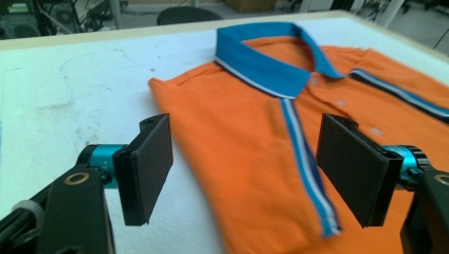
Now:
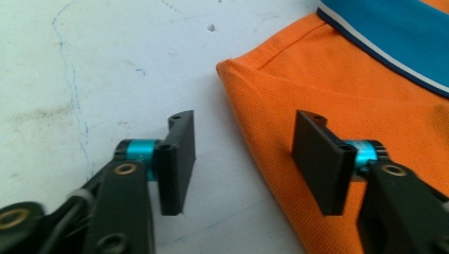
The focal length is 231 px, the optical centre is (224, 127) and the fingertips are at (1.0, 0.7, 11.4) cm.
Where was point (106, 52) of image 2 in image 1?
[90, 81]
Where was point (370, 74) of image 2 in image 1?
[237, 88]
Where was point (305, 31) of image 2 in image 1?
[204, 69]
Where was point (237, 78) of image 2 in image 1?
[158, 87]
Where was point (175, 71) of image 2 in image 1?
[128, 89]
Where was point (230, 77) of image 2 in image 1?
[154, 86]
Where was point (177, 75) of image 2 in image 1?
[129, 91]
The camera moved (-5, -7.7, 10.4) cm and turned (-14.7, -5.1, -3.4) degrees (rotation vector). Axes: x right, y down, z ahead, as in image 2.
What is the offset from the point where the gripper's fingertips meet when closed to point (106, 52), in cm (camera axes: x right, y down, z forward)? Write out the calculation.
In image 1: (90, 81)
Lens distortion: small
Without the rotation = (90, 81) rotated by (14.7, 5.1, 3.4) degrees = (110, 11)
Disparity in y = 11 - 52 = -41 px
Pixels from centre = 11 - 127 = -116 px
Depth = (focal length * move down - pixels from centre * move ahead) / disparity = (231 * (-7.7) - (-116) * 10.4) / (-41) = (-1778.7 - (-1206.4)) / (-41) = -572.3 / (-41) = 14.0 cm
Right of the camera = (x - centre x) * depth / focal length = (106 - 224) * 14.0 / 231 = -7.2 cm
Down from the camera = (y - centre y) * depth / focal length = (52 - 127) * 14.0 / 231 = -4.5 cm
Offset = (right, down, depth) - fingertips = (-7.2, -4.5, 14.0) - (1.0, 0.7, 11.4) = (-8.2, -5.2, 2.6) cm
Between the fingers? no
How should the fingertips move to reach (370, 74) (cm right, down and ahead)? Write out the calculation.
In image 1: (237, 88)
Lens distortion: small
Without the rotation = (237, 88) rotated by (14.7, 5.1, 3.4) degrees = (264, 24)
Disparity in x = 264 - 370 = -106 px
Pixels from centre = 264 - 224 = 40 px
Depth = (focal length * move right - pixels from centre * move ahead) / disparity = (231 * (-5) - 40 * 10.4) / (-106) = (-1155 - 416) / (-106) = -1571 / (-106) = 14.8 cm
Right of the camera = (x - centre x) * depth / focal length = (370 - 224) * 14.8 / 231 = 9.4 cm
Down from the camera = (y - centre y) * depth / focal length = (74 - 127) * 14.8 / 231 = -3.4 cm
Offset = (right, down, depth) - fingertips = (9.4, -3.4, 14.8) - (1.0, 0.7, 11.4) = (8.4, -4.1, 3.4) cm
Between the fingers? no
